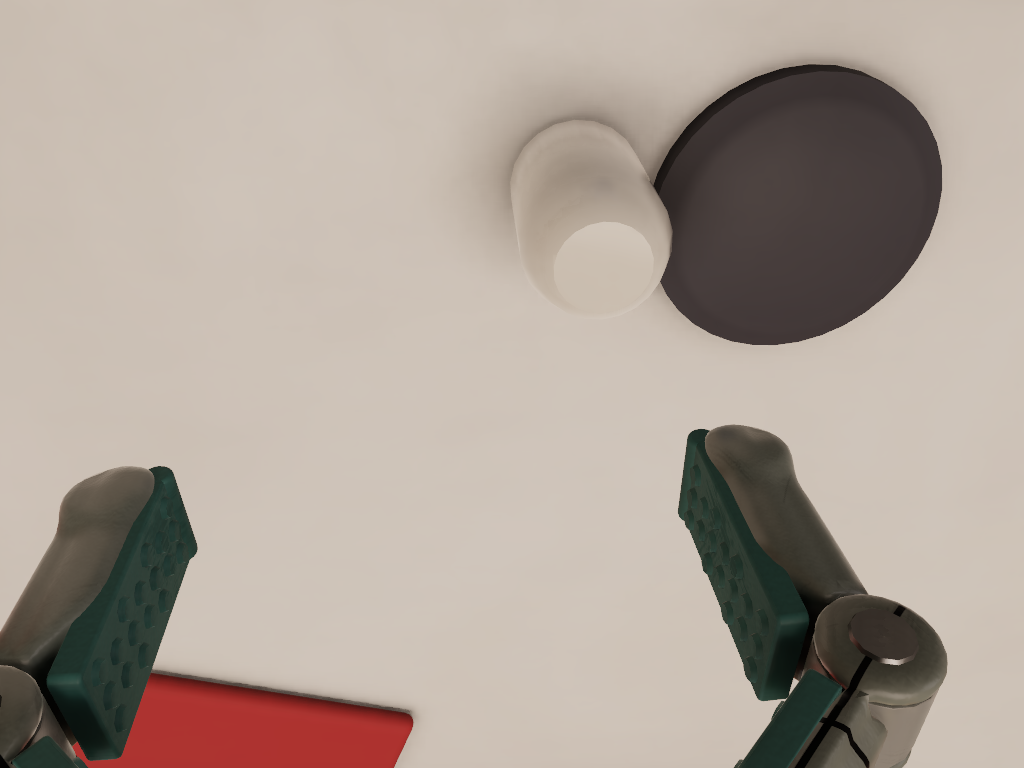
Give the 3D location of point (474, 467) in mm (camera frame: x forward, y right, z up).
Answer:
(505, -23, -51)

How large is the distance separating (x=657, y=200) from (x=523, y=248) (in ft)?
0.187

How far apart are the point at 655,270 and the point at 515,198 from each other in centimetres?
8.0

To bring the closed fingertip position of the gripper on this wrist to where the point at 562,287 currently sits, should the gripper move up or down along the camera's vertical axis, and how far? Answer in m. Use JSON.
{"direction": "up", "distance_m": 0.053}

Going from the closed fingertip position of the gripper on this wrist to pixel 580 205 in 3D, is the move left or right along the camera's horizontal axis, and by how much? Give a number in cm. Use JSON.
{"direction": "right", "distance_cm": 3.7}

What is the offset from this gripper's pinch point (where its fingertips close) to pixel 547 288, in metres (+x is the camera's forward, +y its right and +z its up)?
(0.217, 0.025, 0.053)

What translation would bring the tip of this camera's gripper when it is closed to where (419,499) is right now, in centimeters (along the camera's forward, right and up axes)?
(39.8, -4.7, -5.8)

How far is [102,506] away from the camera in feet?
0.338

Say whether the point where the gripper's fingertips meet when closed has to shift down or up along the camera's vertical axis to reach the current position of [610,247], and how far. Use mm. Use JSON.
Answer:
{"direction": "up", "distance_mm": 68}

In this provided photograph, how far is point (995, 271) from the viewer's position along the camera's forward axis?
449mm

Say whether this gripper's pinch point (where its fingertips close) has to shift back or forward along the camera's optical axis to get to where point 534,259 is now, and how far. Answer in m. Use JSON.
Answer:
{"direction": "forward", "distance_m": 0.214}

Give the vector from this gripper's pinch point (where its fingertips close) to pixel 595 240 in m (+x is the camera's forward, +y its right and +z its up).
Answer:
(0.202, 0.043, 0.070)

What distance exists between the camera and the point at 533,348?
45.9 cm

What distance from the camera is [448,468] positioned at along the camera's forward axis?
50.4cm

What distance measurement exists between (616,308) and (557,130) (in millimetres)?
95

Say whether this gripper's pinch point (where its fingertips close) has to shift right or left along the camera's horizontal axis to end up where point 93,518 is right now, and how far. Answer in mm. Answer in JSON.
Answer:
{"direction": "left", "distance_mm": 41}

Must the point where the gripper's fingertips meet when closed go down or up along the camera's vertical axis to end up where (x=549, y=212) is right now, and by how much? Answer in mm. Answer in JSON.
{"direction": "up", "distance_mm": 82}

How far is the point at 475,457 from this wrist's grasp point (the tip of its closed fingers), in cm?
38.3

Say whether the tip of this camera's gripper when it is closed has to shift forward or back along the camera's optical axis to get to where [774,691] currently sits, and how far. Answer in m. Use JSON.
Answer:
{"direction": "back", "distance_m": 0.023}

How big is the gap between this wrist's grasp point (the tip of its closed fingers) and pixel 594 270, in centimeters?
22.2
